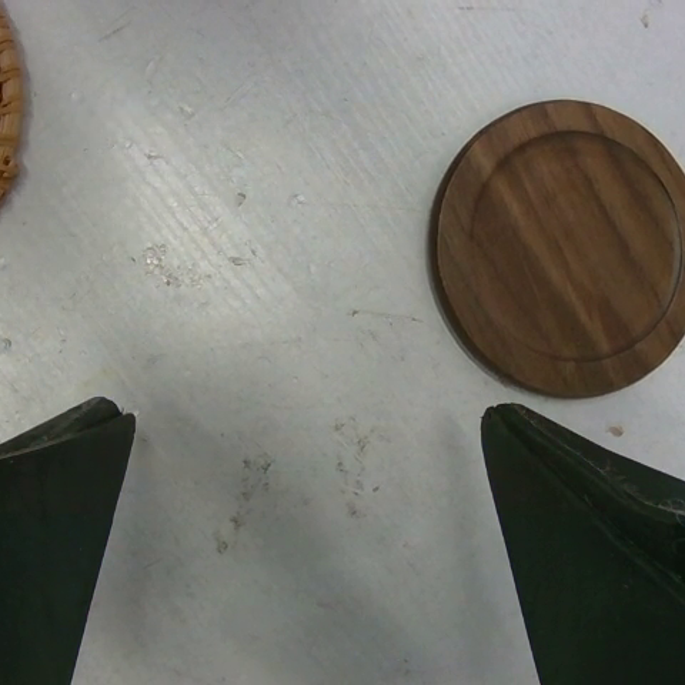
What's the distance from the claw tips to the dark brown coaster located at (570, 231)?
A) 10 cm
B) 5 cm
Answer: A) 10 cm
